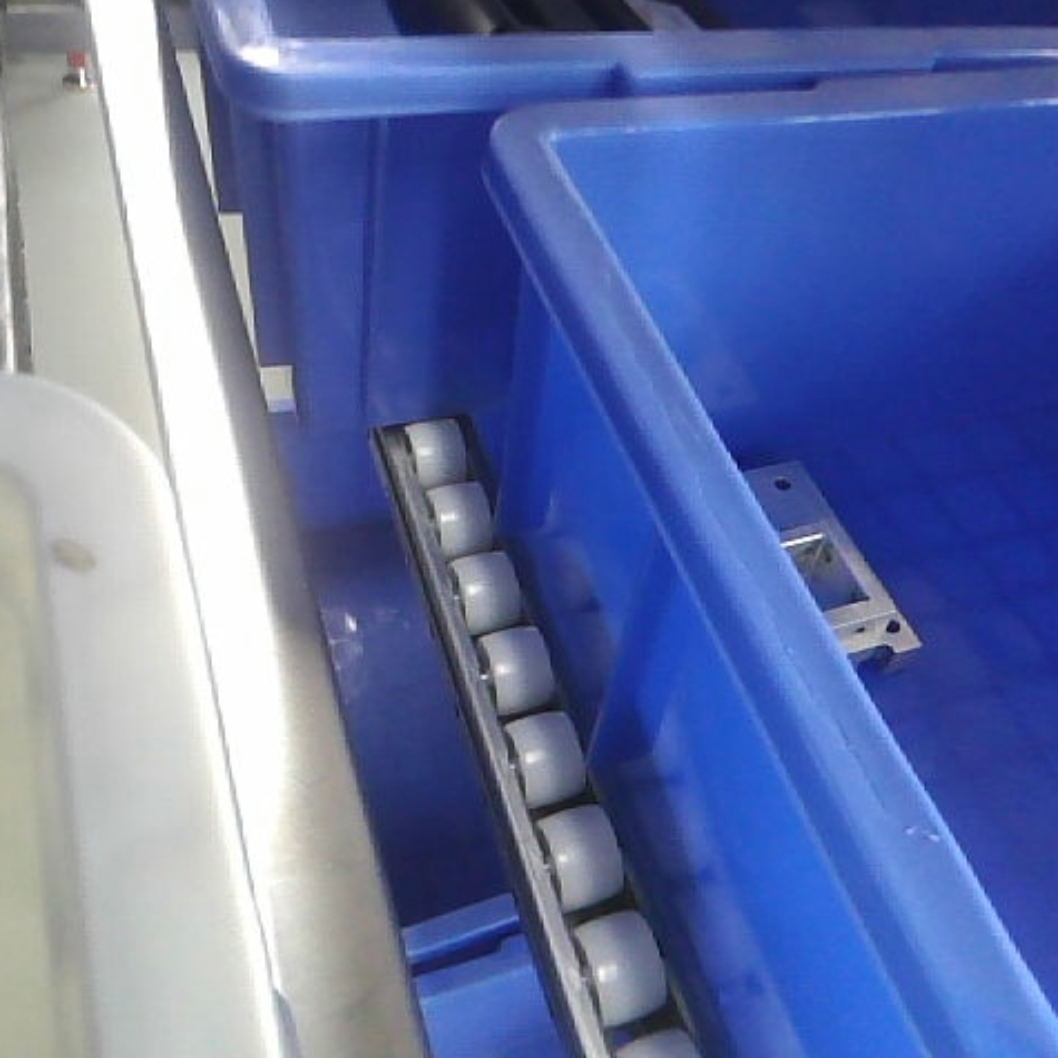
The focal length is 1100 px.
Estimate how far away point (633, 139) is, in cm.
34.5
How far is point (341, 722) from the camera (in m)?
0.349
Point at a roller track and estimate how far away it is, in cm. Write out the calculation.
Location: (533, 747)
Opposite edges: (481, 765), (573, 730)
Apparent size = sqrt((573 - 481)**2 + (765 - 730)**2) = 98 px
True size ~ 3.5 cm
Distance from the camera = focal length * true size / apparent size = 1100 * 3.5 / 98 = 39.3 cm
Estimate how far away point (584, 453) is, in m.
0.330
